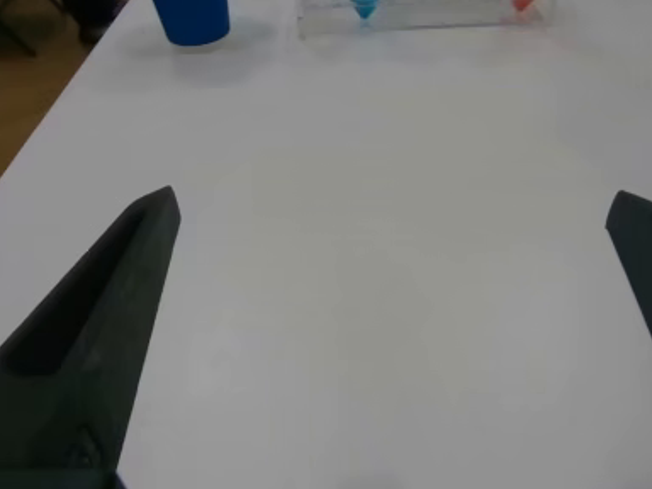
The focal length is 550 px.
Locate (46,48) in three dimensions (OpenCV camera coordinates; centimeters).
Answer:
(-113.3, -79.9, 224.4)

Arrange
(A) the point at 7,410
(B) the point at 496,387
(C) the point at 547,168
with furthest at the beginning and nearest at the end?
(C) the point at 547,168 > (B) the point at 496,387 > (A) the point at 7,410

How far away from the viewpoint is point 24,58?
86.32 inches

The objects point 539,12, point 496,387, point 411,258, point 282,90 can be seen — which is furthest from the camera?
point 539,12

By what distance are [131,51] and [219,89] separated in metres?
0.122

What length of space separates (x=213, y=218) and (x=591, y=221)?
0.225 m

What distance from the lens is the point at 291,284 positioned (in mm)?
295

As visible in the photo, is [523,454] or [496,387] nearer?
[523,454]

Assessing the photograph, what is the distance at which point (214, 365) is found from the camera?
26.3cm

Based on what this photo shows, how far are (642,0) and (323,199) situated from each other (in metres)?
0.423

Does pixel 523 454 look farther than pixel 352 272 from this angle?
No

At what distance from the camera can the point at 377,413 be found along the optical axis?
9.41 inches

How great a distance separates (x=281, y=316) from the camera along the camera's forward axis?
0.918 feet

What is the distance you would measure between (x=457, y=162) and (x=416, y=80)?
0.368ft

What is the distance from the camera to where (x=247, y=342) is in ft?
0.890

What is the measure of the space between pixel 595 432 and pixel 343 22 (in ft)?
1.372

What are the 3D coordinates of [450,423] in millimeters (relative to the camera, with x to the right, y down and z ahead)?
(53, 76, 232)

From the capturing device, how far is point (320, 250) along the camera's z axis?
1.023ft

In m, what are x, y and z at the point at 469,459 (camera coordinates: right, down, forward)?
(0.058, 0.087, 0.221)

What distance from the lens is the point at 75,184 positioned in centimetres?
37.2

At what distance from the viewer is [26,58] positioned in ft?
7.189

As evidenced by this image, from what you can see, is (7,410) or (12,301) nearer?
(7,410)

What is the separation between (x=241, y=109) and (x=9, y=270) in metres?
0.196
